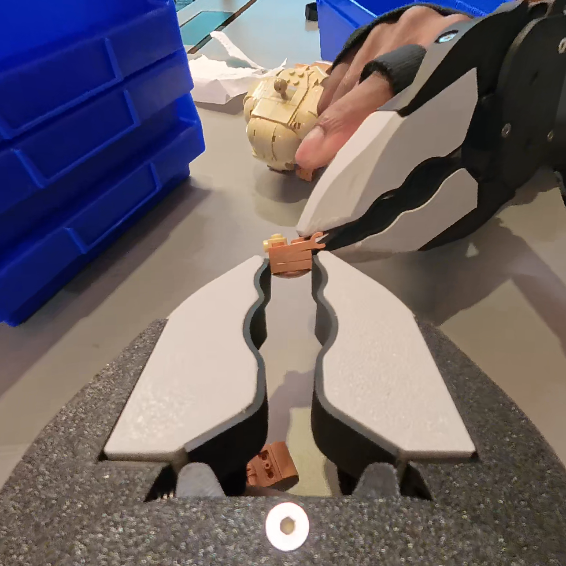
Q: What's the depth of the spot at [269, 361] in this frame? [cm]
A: Roughly 20.8 cm
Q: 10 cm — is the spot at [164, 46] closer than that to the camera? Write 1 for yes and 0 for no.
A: 0
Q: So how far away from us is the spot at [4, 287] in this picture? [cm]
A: Roughly 19.8 cm
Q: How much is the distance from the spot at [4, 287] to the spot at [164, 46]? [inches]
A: Roughly 7.1 in
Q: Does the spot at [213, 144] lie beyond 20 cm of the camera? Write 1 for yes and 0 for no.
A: 1
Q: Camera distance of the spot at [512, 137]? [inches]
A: Roughly 6.3 in
